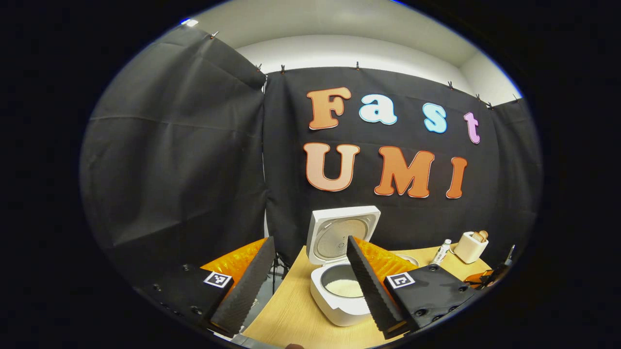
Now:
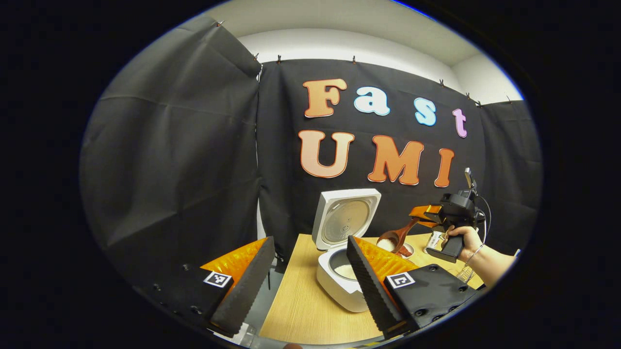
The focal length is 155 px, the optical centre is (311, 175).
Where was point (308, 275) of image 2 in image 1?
[304, 286]
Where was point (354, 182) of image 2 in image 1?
[360, 196]
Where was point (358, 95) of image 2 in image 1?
[363, 104]
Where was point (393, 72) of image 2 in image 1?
[399, 77]
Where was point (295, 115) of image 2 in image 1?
[300, 127]
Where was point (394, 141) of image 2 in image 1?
[402, 152]
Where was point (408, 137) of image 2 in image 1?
[417, 147]
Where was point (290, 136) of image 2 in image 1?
[296, 149]
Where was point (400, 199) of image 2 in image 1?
[409, 213]
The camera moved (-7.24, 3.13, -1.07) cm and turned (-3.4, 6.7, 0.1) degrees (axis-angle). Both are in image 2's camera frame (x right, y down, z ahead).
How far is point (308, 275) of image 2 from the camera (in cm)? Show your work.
Match in image 1: (304, 286)
Lens distortion: too large to triangulate
Depth ≈ 50.8 cm
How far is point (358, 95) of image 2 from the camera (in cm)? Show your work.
Match in image 1: (363, 104)
Lens distortion: too large to triangulate
Depth ≈ 78.3 cm
